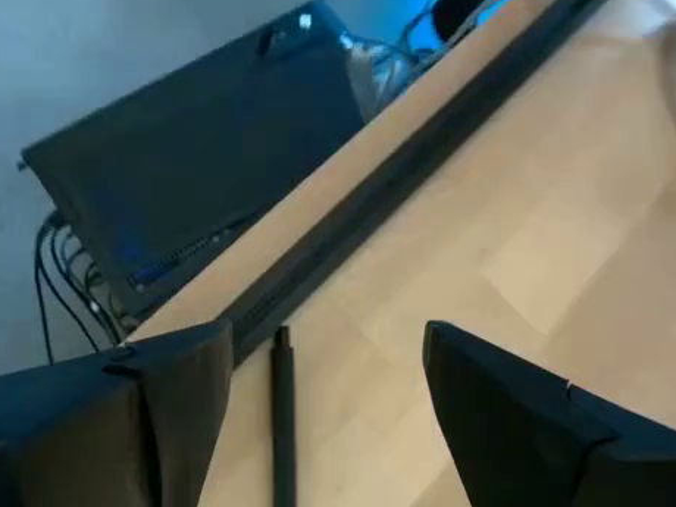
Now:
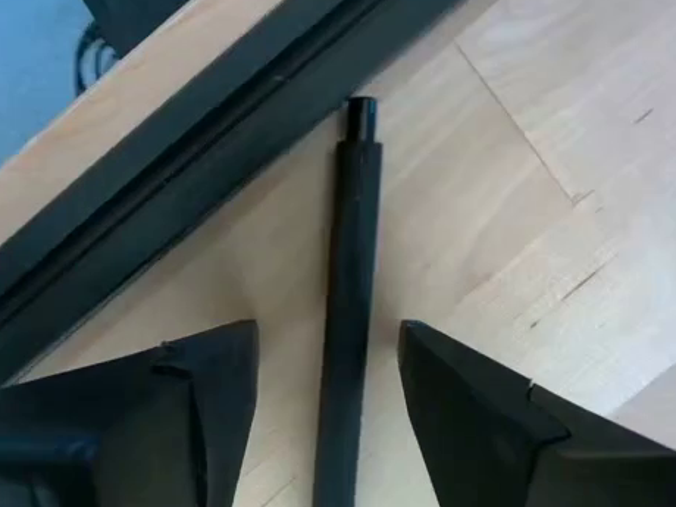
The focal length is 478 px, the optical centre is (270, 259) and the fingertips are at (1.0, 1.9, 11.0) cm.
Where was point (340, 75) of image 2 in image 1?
[271, 319]
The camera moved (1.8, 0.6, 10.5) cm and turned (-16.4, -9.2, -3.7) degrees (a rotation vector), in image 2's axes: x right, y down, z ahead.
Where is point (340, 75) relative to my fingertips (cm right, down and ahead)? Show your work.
In image 1: (271, 319)
Lens distortion: small
Without the rotation = (271, 319) rotated by (16.4, 9.2, 3.7) degrees = (350, 183)
Disparity in y = 183 − 75 = 108 px
Pixels from centre = 183 − 259 = -76 px
Depth = (focal length × move down − pixels from centre × move ahead) / disparity = (478 × 0.6 − (-76) × 10.5) / 108 = (286.8 − (-798)) / 108 = 1084.8 / 108 = 10.0 cm
Right of the camera = (x − centre x) × depth / focal length = (340 − 270) × 10.0 / 478 = 1.5 cm
Down from the camera = (y − centre y) × depth / focal length = (75 − 259) × 10.0 / 478 = -3.8 cm
Offset = (right, down, depth) − fingertips = (1.5, -3.8, 10.0) − (1.0, 1.9, 11.0) = (0.5, -5.7, -1.0) cm
Would the fingertips close on that exact spot? no
